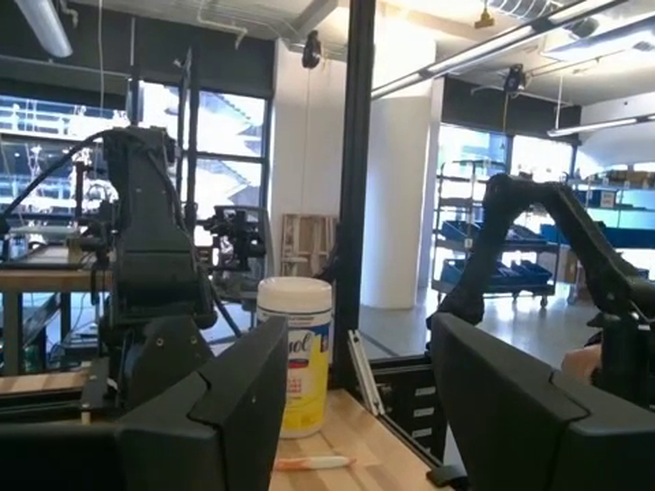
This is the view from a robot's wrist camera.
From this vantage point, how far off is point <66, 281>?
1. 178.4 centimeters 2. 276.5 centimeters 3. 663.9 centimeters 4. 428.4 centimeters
1. 178.4 centimeters
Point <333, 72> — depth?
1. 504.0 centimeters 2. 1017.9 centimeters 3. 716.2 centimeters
1. 504.0 centimeters
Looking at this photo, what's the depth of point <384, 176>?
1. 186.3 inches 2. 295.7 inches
1. 186.3 inches
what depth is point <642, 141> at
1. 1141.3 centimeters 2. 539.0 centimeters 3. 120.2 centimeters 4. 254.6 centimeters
2. 539.0 centimeters
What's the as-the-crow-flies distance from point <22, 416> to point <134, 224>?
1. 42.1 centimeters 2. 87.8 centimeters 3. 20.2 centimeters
1. 42.1 centimeters
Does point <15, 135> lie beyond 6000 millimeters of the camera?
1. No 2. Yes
1. No
